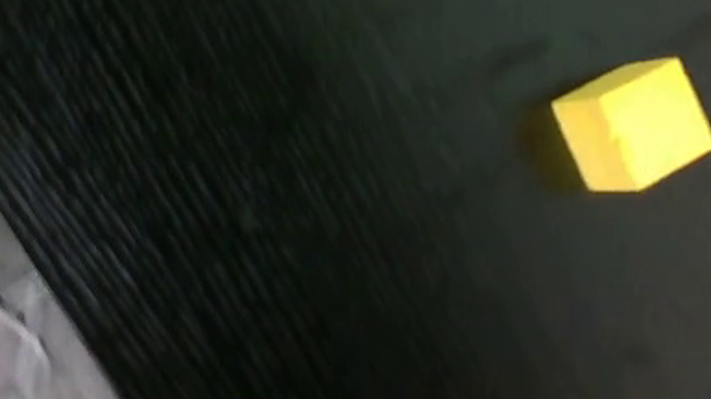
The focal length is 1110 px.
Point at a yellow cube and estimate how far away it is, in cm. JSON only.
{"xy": [634, 122], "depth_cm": 38.4}
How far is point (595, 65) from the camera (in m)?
0.420
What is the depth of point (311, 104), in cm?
37.9
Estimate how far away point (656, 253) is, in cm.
42.5
